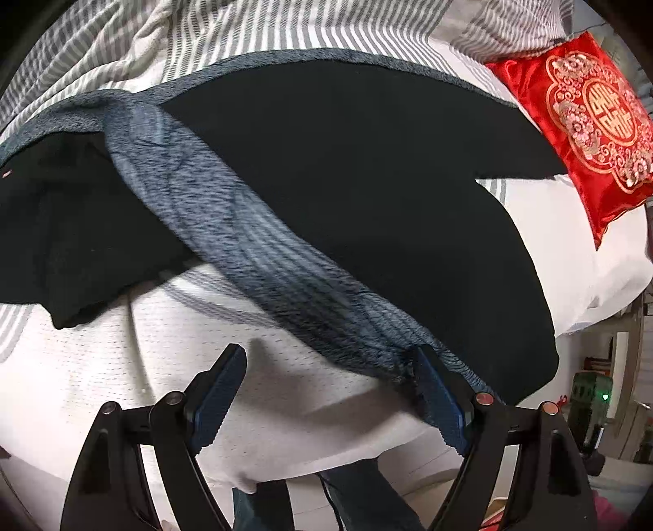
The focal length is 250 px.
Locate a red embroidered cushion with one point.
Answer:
[588,119]

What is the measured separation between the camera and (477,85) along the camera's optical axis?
0.237 metres

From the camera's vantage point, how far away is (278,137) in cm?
14.0

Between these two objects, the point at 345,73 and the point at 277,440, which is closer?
the point at 277,440

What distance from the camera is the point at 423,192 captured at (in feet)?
0.519

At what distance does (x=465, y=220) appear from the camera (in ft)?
0.529

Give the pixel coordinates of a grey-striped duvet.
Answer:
[203,36]

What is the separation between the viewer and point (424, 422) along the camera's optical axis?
0.146 m

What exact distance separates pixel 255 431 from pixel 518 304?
212 millimetres

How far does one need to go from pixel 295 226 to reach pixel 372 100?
0.131m

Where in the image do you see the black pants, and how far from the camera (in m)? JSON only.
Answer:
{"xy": [347, 172], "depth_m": 0.147}

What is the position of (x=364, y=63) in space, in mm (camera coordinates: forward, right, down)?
(173, 35, -202)

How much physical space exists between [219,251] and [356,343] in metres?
0.088

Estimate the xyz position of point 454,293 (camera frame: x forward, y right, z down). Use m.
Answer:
(0.148, 0.082, 0.011)

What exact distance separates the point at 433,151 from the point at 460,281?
4.09 inches

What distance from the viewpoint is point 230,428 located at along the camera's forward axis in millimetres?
129

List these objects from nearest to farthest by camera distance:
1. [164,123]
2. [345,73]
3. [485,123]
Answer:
[164,123]
[345,73]
[485,123]

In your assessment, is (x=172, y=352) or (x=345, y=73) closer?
(x=172, y=352)

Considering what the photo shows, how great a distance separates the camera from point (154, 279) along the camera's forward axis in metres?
0.128

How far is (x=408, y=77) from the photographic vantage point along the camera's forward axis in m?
0.185
